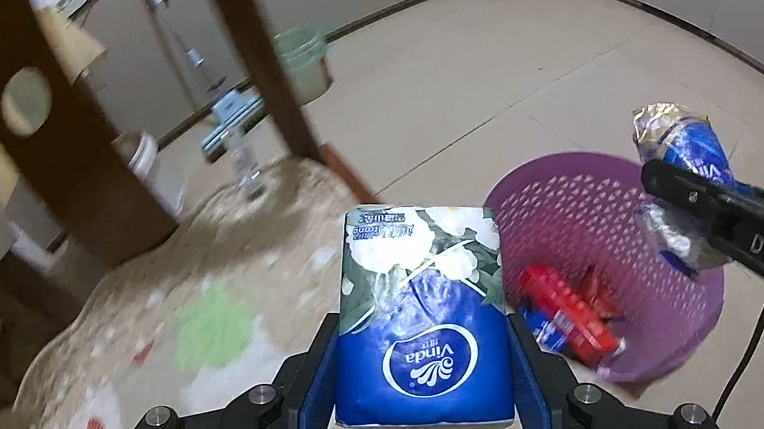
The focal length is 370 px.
For the blue packet at (422, 341) versus the basket at (566, 208), the deeper object is the basket.
The blue packet at (422, 341) is approximately 4.9 centimetres in width.
